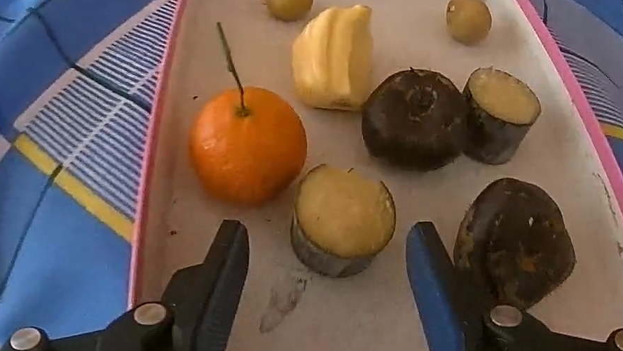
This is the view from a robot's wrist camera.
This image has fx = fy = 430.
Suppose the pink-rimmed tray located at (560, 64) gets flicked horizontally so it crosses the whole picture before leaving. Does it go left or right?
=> left
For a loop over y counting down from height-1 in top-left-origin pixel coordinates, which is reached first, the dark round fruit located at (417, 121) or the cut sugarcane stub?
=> the cut sugarcane stub
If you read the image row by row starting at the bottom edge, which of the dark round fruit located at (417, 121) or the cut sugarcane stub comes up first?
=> the cut sugarcane stub
